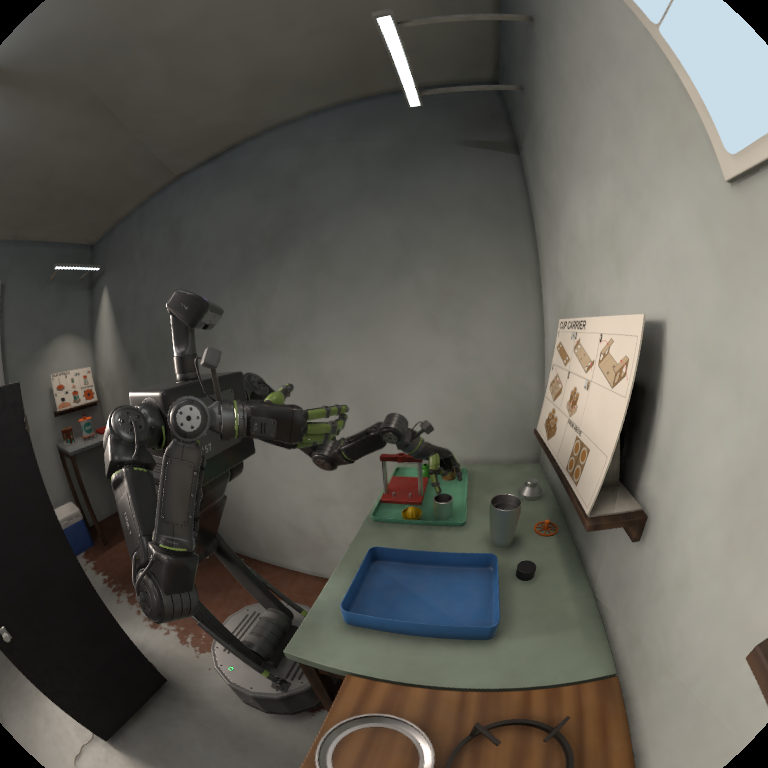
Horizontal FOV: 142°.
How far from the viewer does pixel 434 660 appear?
379mm

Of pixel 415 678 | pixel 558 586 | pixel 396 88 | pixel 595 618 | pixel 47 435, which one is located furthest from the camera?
pixel 47 435

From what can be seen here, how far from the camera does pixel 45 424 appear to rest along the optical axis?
1.381 metres

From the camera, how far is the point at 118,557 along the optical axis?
140.1 centimetres

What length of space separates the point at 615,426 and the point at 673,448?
3.86 inches

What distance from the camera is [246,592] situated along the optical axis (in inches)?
53.62

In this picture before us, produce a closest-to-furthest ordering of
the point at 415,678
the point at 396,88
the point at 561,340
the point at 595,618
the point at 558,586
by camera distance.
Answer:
the point at 415,678 < the point at 595,618 < the point at 558,586 < the point at 561,340 < the point at 396,88

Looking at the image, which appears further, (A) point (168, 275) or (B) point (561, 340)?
(A) point (168, 275)

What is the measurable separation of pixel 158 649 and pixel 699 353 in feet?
6.842

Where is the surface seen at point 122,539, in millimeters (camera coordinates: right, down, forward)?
(-2089, 1242, 1613)

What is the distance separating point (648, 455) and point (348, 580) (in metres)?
0.656

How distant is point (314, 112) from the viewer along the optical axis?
107.4 centimetres

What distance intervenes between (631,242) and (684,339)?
20.1cm

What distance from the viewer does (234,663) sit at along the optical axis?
708 mm

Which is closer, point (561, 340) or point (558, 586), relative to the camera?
point (558, 586)

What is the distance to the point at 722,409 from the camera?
187 millimetres

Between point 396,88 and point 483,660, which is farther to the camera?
point 396,88

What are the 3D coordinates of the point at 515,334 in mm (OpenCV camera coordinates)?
(486, -183, 1062)

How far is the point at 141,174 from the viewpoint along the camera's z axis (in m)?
1.142

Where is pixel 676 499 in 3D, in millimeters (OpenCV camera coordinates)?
(389, 154, 258)

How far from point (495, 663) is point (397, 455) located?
0.665 meters

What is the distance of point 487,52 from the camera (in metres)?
0.661

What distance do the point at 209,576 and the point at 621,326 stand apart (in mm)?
2216
